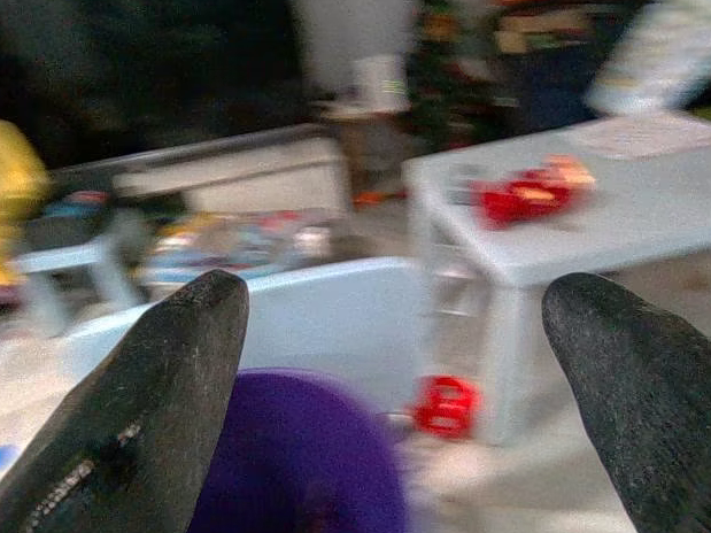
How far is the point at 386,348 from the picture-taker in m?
0.52

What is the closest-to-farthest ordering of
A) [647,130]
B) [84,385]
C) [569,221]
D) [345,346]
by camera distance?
[84,385], [345,346], [569,221], [647,130]

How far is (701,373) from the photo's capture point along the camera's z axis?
0.06m

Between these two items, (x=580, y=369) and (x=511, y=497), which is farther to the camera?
(x=511, y=497)

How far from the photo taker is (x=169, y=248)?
1188 millimetres

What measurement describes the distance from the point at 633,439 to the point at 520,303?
0.77m

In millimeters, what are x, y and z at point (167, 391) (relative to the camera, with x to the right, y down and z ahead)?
(-24, 16, 60)

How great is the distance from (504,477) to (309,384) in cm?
65.9

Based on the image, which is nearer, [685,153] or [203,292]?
[203,292]

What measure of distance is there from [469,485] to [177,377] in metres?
0.96

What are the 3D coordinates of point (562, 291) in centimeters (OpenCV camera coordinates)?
(4.2, 0.5, 9.5)

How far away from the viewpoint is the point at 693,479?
0.201ft

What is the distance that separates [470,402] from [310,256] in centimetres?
49.6

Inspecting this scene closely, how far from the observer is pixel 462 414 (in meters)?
0.99

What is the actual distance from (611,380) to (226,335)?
67 millimetres

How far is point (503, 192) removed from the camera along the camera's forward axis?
0.82 m

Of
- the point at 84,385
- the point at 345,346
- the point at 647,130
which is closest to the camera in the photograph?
the point at 84,385

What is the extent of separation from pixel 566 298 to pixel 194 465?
2.93 inches

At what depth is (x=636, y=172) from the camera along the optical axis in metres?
0.93

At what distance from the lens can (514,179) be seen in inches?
32.54

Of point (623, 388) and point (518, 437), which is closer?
point (623, 388)

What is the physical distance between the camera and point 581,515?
2.756 ft

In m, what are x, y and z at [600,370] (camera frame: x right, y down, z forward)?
(0.042, 0.018, 0.081)
